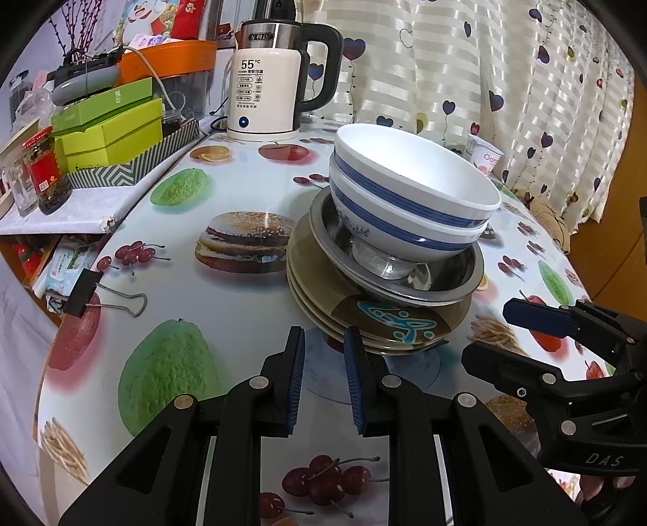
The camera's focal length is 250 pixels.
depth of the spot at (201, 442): 6 centimetres.
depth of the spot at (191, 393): 12 centimetres.
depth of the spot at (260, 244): 22 centimetres.
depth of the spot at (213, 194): 26 centimetres.
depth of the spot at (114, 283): 16 centimetres.
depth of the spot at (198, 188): 27 centimetres.
